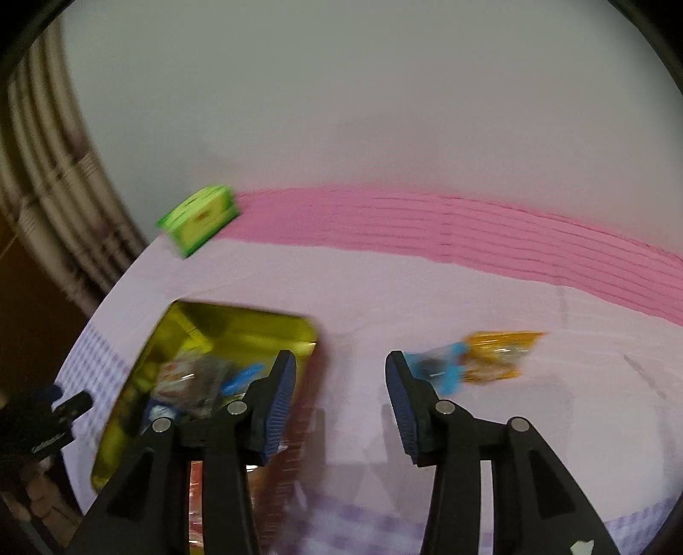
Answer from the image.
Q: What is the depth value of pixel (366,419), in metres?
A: 0.181 m
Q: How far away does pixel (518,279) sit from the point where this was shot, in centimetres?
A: 23.5 cm
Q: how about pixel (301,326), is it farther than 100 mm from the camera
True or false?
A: true
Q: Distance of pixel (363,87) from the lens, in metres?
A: 0.274 m
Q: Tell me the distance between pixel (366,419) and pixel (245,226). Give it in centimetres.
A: 34.2 cm
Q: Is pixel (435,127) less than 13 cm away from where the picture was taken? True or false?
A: false
